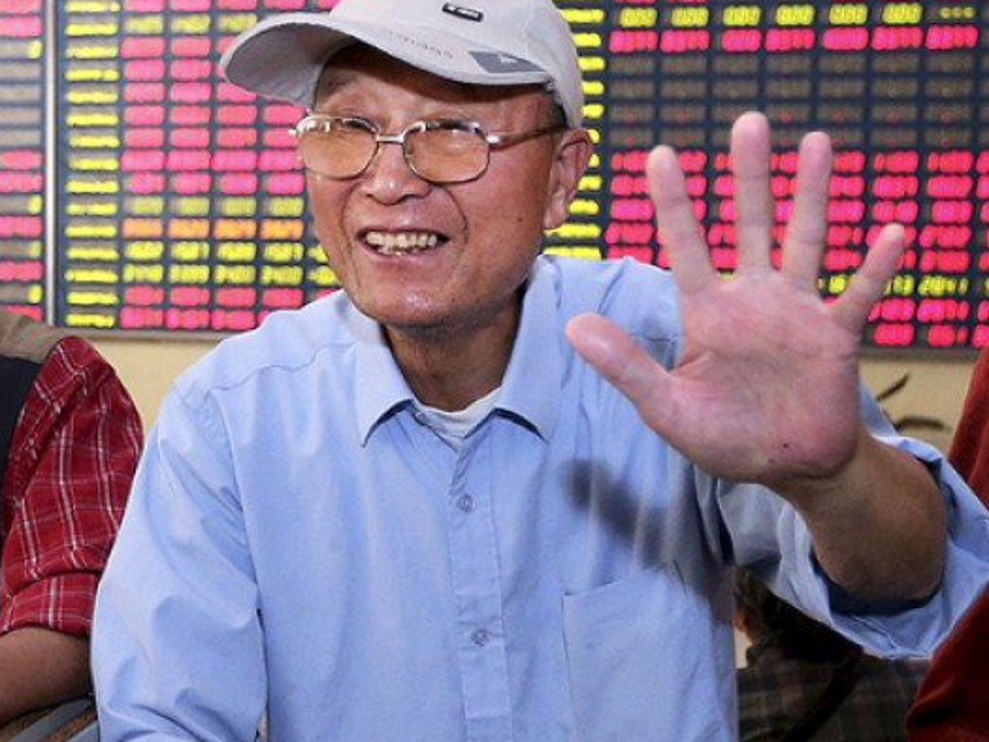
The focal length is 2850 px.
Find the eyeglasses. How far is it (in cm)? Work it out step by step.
Pixel: (415, 144)
Endpoints: (294, 140), (564, 129)
Span in pixels = √((564 - 294)² + (140 - 129)²) = 270 px
True span ≈ 18.1 cm
Distance from the camera = focal length · true span / span in pixels = 2850 · 18.1 / 270 = 191.1 cm
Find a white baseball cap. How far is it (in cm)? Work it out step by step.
Pixel: (421, 31)
Endpoints: (228, 46), (566, 23)
Span in pixels = √((566 - 228)² + (46 - 23)²) = 339 px
True span ≈ 22.6 cm
Distance from the camera = focal length · true span / span in pixels = 2850 · 22.6 / 339 = 190.0 cm
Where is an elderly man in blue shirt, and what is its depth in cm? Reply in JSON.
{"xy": [490, 528], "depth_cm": 194.6}
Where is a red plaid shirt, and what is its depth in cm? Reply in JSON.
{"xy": [34, 490], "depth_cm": 236.2}
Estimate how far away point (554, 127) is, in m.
1.931
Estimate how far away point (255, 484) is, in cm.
197.9
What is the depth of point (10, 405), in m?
2.400
